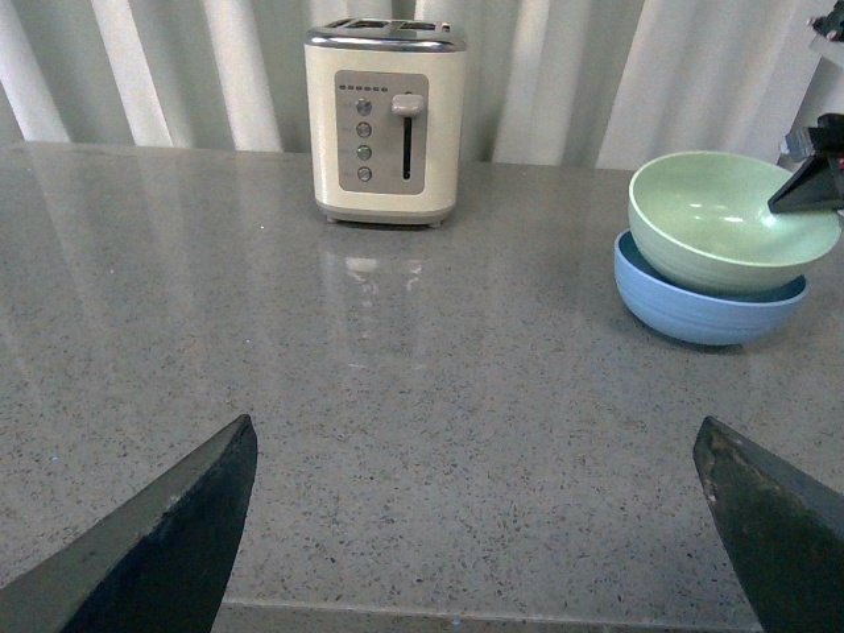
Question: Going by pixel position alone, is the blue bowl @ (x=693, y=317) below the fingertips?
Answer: No

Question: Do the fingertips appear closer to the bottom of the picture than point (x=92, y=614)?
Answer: No

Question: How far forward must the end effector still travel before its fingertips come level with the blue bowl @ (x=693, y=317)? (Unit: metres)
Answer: Approx. 0.226 metres

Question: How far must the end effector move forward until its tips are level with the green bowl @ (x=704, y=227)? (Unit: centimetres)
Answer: Approx. 32.8 centimetres

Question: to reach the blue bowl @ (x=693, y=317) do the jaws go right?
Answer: Yes

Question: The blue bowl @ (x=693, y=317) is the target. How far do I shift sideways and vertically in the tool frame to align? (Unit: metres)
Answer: Right 0.172 metres and down 0.100 metres

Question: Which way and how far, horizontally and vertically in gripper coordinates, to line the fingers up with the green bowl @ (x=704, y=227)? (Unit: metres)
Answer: Right 0.221 metres and down 0.074 metres

